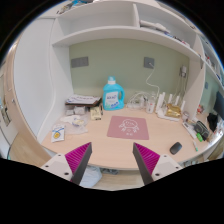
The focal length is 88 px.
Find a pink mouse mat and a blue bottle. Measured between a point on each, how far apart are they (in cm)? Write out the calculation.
Pink mouse mat: at (127, 126), depth: about 58.0 cm
Blue bottle: at (113, 94), depth: about 66.6 cm
Gap in the image plane: about 25.0 cm
Depth gap = 66.6 - 58.0 = 8.6 cm
Distance = sqrt(gap in the image plane^2 + depth gap^2) = sqrt(25.0^2 + 8.6^2) = 26.4 cm
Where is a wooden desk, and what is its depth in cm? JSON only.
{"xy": [105, 150], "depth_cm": 42.8}
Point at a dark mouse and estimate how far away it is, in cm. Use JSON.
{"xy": [176, 148], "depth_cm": 37.4}
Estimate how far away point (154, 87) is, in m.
0.71
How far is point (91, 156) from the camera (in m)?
0.39
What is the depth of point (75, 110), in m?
0.65
